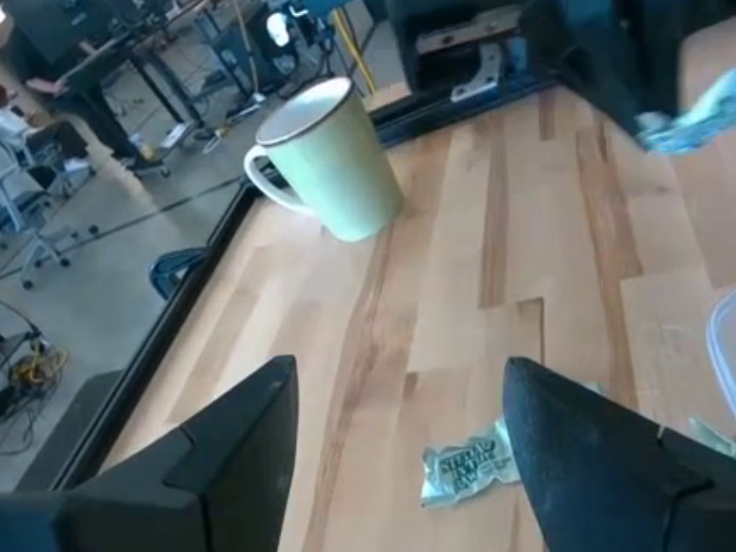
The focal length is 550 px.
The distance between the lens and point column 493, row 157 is 49.1 cm.
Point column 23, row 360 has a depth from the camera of 273.8 cm.
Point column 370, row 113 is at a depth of 66.4 cm.
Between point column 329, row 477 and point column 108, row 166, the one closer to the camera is point column 329, row 477.
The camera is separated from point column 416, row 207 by 49.5 cm.
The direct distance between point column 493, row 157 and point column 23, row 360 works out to 297.3 cm.
